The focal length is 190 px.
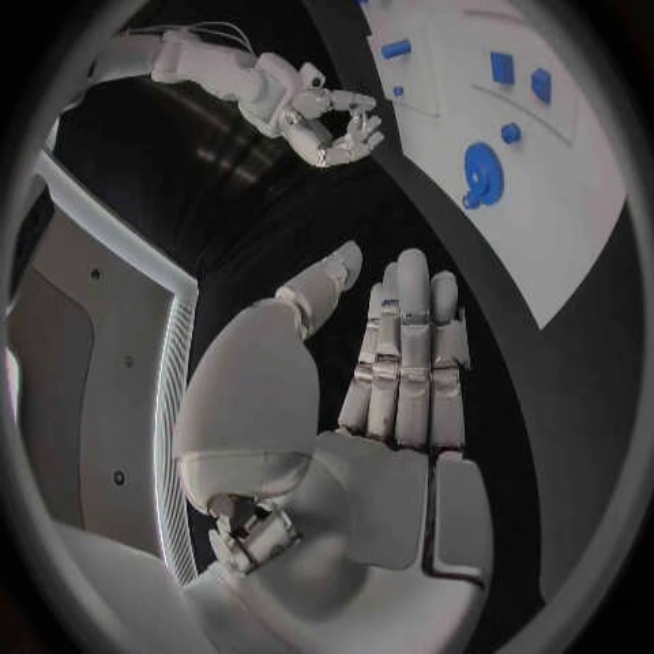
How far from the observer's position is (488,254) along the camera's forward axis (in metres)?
0.198

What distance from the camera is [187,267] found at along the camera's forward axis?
1.404 meters

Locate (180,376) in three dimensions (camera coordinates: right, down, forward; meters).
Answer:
(-1.144, 0.304, 1.114)

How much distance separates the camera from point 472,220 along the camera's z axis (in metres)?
0.208

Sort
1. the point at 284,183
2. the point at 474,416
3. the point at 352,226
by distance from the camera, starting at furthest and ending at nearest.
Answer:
the point at 284,183, the point at 352,226, the point at 474,416

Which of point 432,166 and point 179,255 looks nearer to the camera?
point 432,166

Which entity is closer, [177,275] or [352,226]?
[352,226]

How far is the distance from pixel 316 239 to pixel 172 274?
1.393 metres

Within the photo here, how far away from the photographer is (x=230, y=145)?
0.821 meters

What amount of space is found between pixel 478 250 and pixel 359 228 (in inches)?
25.07

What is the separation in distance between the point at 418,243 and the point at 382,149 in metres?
0.333

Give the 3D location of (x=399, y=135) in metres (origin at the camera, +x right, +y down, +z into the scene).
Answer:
(0.148, -0.326, 0.296)

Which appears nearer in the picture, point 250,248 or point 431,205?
point 431,205

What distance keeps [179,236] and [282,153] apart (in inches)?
40.24

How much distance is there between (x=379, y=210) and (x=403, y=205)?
0.377ft

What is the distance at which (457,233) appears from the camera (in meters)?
0.270

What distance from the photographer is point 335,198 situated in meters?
0.919

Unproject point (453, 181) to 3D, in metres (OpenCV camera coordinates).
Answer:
(0.188, -0.179, 0.213)

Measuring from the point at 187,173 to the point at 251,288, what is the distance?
2.638 feet

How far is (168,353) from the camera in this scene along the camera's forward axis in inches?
42.60

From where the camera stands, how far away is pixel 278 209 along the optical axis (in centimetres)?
114.9

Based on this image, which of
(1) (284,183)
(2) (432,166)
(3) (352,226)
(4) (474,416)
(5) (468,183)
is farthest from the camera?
(1) (284,183)

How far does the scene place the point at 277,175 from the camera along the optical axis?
41.23 inches
